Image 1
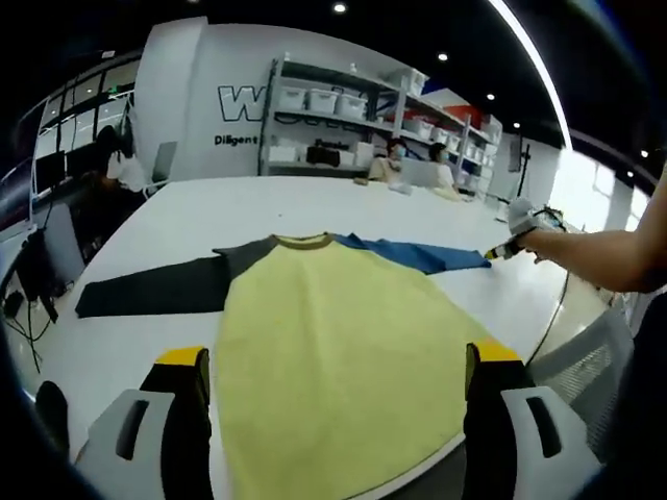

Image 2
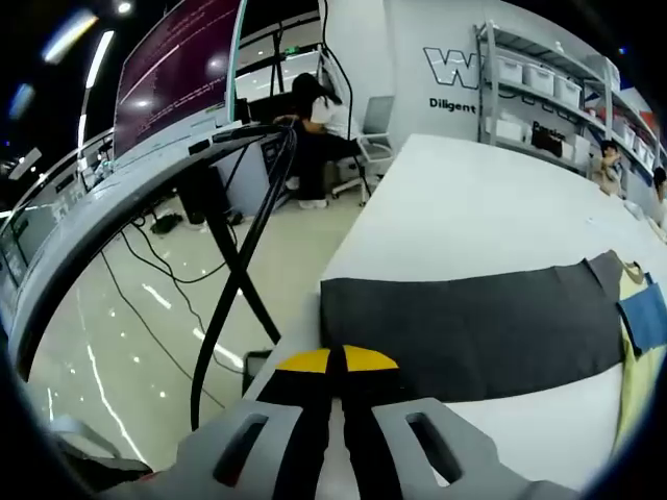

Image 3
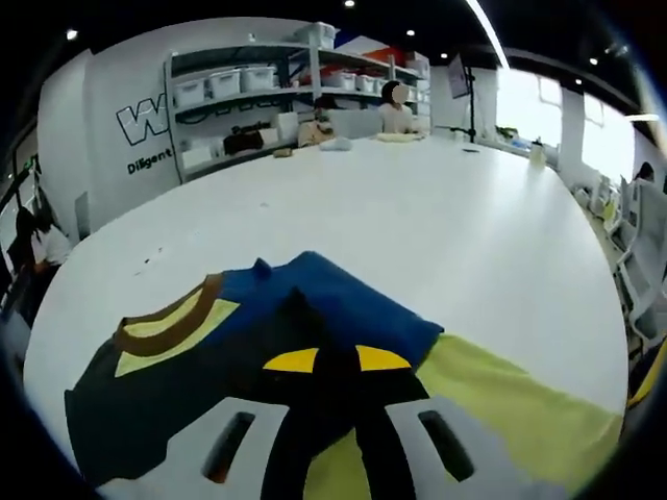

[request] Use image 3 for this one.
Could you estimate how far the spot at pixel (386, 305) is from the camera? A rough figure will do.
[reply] 156 mm from the camera.
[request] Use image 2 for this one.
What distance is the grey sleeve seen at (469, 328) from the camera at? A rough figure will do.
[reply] Somewhere near 133 mm.
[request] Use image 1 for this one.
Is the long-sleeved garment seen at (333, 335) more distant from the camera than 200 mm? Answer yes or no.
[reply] Yes.
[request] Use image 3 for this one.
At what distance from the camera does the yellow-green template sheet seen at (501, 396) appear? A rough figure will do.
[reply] Estimated at 90 mm.
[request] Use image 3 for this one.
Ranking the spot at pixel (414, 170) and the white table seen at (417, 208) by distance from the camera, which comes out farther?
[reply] The spot at pixel (414, 170) is the farther one.
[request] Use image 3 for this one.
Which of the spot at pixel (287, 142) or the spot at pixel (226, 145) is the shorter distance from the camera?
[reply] The closer one is the spot at pixel (226, 145).
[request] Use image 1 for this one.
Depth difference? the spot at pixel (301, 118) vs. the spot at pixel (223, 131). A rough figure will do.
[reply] The spot at pixel (301, 118) is farther by 343 mm.
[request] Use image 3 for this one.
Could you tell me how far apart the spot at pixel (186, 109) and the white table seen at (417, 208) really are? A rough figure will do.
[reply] 1929 mm or so.
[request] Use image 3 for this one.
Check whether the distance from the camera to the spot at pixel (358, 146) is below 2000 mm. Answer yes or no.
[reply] Yes.
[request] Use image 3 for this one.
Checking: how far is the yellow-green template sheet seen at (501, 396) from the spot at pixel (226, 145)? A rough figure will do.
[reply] The distance is about 2146 mm.
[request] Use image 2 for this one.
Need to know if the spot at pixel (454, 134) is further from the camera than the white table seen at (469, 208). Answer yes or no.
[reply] Yes.
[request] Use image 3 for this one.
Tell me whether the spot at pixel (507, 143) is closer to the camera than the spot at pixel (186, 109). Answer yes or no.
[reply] No.
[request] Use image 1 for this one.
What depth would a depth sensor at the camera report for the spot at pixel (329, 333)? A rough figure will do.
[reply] About 252 mm from the camera.
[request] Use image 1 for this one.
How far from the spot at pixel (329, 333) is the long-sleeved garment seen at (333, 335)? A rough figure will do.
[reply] It comes to 7 mm.
